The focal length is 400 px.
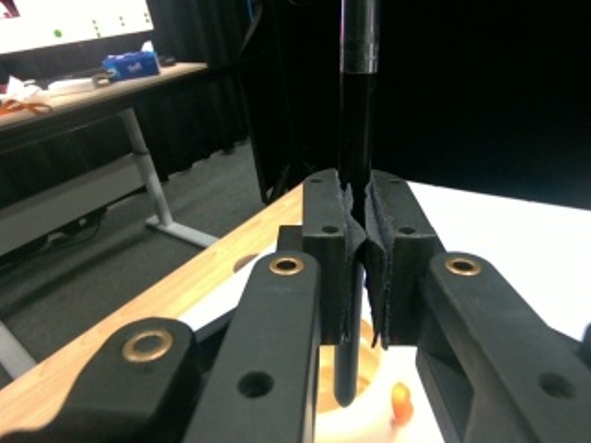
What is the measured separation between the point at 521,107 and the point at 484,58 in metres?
0.128

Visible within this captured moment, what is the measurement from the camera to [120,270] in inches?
65.92

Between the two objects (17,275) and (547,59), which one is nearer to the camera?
(547,59)

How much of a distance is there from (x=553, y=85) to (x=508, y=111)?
3.65 inches

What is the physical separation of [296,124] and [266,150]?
27.7 cm

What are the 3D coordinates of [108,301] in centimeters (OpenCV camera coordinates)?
(-67.6, 29.2, 150.2)

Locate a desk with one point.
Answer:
(52, 102)

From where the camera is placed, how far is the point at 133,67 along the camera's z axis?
1.284 meters

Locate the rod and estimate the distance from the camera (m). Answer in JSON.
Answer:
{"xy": [357, 111], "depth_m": 0.095}

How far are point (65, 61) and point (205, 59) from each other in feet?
3.469

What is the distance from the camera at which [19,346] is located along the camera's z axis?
1350mm

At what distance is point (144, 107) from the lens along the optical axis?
218.9cm

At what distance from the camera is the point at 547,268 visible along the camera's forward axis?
39.7cm

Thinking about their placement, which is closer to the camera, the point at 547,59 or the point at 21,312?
the point at 547,59

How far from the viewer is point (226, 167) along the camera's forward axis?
2.514m

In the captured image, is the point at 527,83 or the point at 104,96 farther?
the point at 104,96

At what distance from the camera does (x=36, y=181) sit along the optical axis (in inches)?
65.98

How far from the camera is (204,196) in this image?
2.177m

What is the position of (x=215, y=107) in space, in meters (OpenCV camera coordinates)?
(-0.497, -0.711, 2.554)
